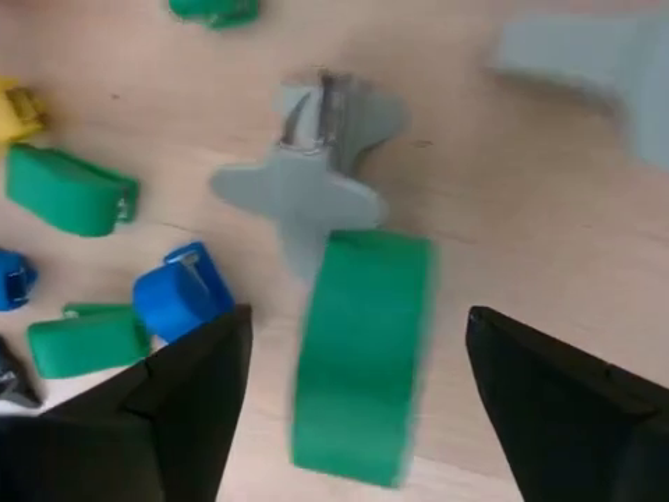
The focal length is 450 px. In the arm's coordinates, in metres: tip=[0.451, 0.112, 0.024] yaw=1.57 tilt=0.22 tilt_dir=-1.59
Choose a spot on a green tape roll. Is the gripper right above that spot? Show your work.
Green tape roll: at (363, 349)
Going straight down, the gripper lands at: (366, 328)
Error right in the image ≈ 0.001 m
Error up in the image ≈ 0.004 m
Image right, in the arm's axes = (cos(yaw), sin(yaw)) = (cos(1.57), sin(1.57)) = (0.001, 1.000)
Image up, in the arm's axes = (-sin(yaw), cos(yaw)) = (-1.000, 0.001)
Move = error right × image right + error up × image up = 0.001 × (0.001, 1.000) + 0.004 × (-1.000, 0.001) = (-0.004, 0.001) m
New position = tip + move = (0.451, 0.112) + (-0.004, 0.001) = (0.447, 0.113) m
Length of the move = √((-0.004)² + 0.001²) = 0.004 m
Lined up (within 0.02 m)? 0.004 < 0.02, so yes
